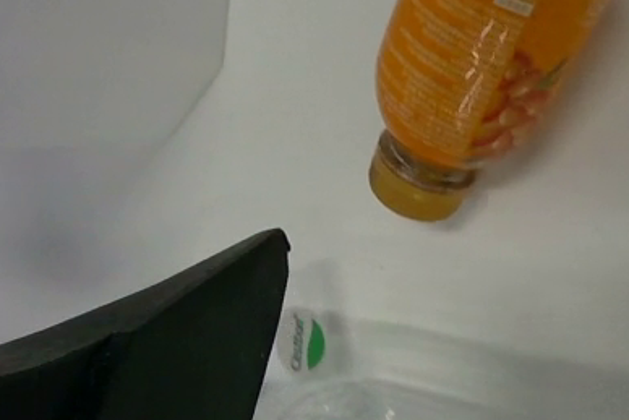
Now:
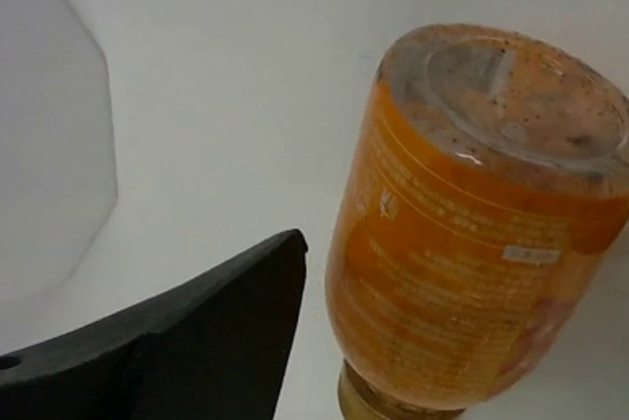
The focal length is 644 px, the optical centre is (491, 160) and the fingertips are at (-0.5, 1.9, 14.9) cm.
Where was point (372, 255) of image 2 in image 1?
[411, 7]
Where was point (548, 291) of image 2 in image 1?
[525, 45]
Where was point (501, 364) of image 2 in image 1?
[485, 108]
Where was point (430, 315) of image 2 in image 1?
[441, 50]
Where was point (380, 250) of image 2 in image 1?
[417, 1]
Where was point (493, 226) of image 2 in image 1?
out of view
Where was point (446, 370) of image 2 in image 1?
[446, 103]
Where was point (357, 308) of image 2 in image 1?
[394, 51]
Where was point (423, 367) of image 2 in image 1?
[430, 98]
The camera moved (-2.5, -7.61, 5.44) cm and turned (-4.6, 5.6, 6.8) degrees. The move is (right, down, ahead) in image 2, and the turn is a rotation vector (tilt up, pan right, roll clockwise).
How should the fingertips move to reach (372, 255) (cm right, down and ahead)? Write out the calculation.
In image 1: (411, 7)
Lens distortion: small
With the camera's turn undone = (411, 7) rotated by (4.6, -5.6, -6.8) degrees = (322, -37)
Parallax in y = -37 - 255 = -292 px
Pixels from centre = -37 - 160 = -197 px
Depth = (focal length * move down - pixels from centre * move ahead) / parallax = (644 * (-7.61) - (-197) * 5.44) / (-292) = (-4900.84 - (-1071.68)) / (-292) = -3829.16 / (-292) = 13.1 cm
Right of the camera = (x - centre x) * depth / focal length = (372 - 491) * 13.1 / 644 = -2.4 cm
Down from the camera = (y - centre y) * depth / focal length = (255 - 160) * 13.1 / 644 = 1.9 cm
From the fingertips = (right, down, depth) - fingertips = (-2.4, 1.9, 13.1) - (-0.5, 1.9, 14.9) = (-1.9, 0.0, -1.8) cm
If I closed now, would that point be between the fingertips? maybe
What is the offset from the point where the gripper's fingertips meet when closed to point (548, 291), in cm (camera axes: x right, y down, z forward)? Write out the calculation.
In image 1: (525, 45)
Lens distortion: small
With the camera's turn undone = (525, 45) rotated by (4.6, -5.6, -6.8) degrees = (445, -9)
Parallax in y = -9 - 291 = -300 px
Pixels from centre = -9 - 160 = -169 px
Depth = (focal length * move down - pixels from centre * move ahead) / parallax = (644 * (-7.61) - (-169) * 5.44) / (-300) = (-4900.84 - (-919.36)) / (-300) = -3981.48 / (-300) = 13.3 cm
Right of the camera = (x - centre x) * depth / focal length = (548 - 491) * 13.3 / 644 = 1.2 cm
Down from the camera = (y - centre y) * depth / focal length = (291 - 160) * 13.3 / 644 = 2.7 cm
From the fingertips = (right, down, depth) - fingertips = (1.2, 2.7, 13.3) - (-0.5, 1.9, 14.9) = (1.7, 0.8, -1.6) cm
If I closed now, would that point be between the fingertips? yes
